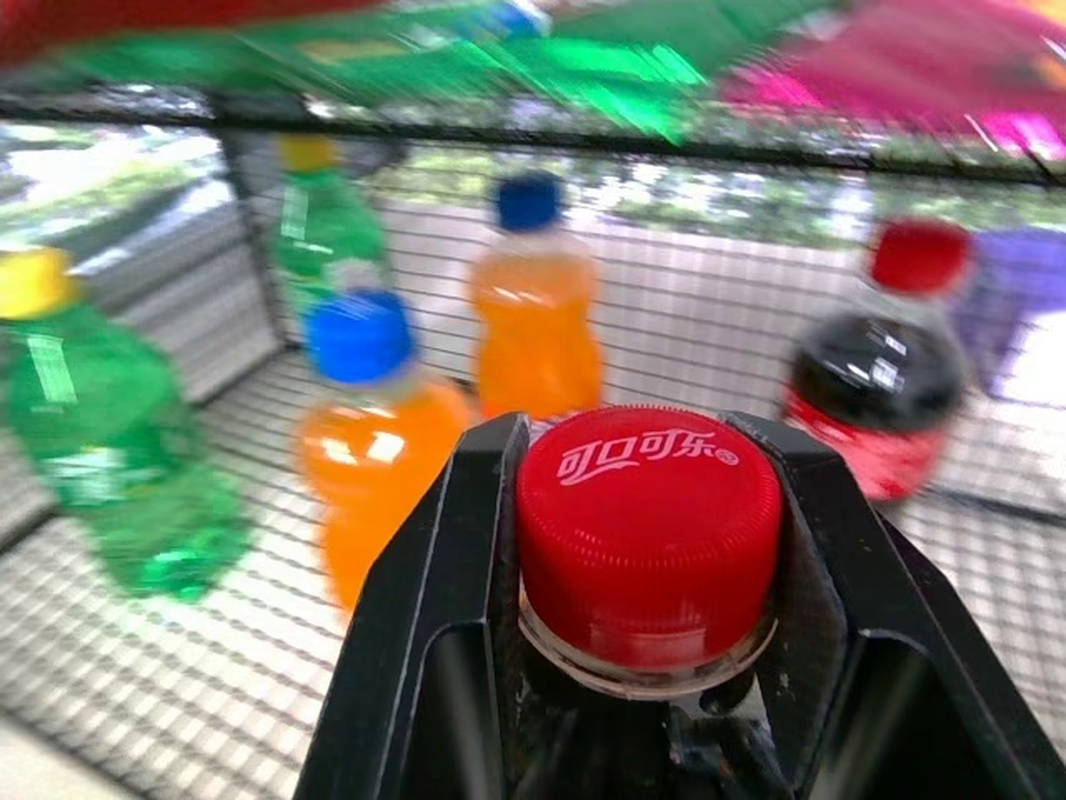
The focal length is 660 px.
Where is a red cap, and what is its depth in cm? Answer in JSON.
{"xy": [648, 509], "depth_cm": 7.1}
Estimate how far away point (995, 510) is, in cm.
32.2
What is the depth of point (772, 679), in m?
0.074
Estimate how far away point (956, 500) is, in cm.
32.9
